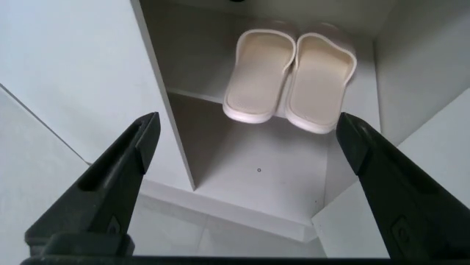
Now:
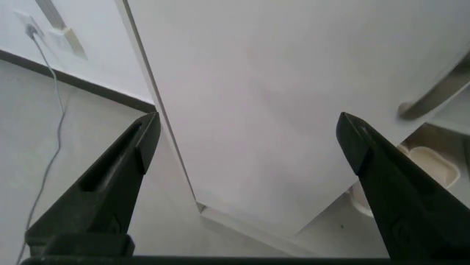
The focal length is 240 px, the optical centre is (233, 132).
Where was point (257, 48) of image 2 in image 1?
out of view
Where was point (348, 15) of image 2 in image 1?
out of view
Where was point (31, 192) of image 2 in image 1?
out of view
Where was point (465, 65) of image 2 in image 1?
out of view
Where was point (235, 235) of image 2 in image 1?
[151, 205]
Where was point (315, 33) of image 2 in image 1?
out of view
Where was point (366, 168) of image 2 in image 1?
on the gripper
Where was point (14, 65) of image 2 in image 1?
out of view
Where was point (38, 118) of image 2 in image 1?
out of view
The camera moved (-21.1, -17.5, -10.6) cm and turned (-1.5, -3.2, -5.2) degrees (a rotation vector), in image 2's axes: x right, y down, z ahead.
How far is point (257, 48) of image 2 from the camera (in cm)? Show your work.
Match in image 1: out of view, so can't triangulate
Depth ≈ 20.5 cm
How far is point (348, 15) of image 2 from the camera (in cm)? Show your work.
Match in image 1: out of view, so can't triangulate
Depth ≈ 15.9 cm
